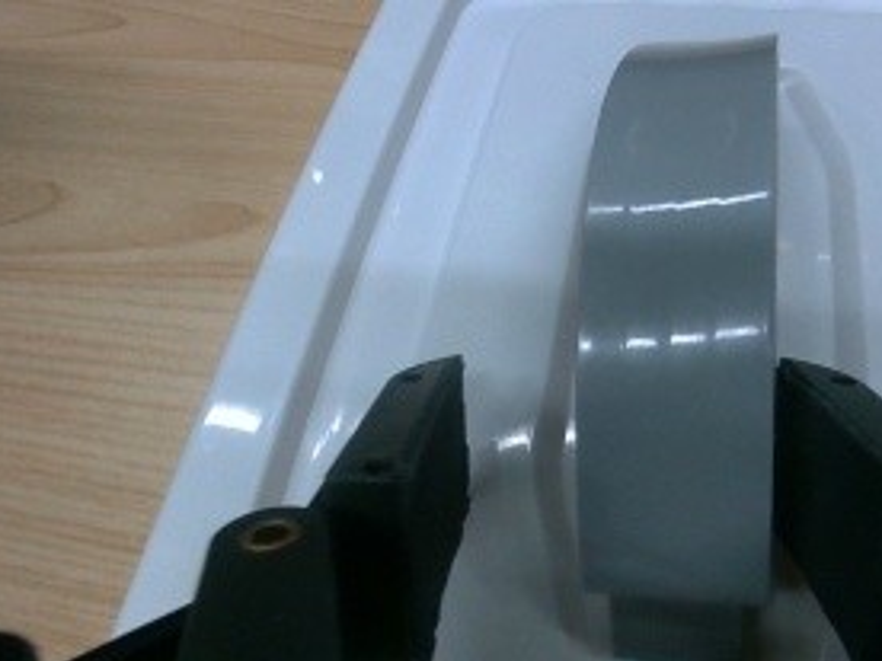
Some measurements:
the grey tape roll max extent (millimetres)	89
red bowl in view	N
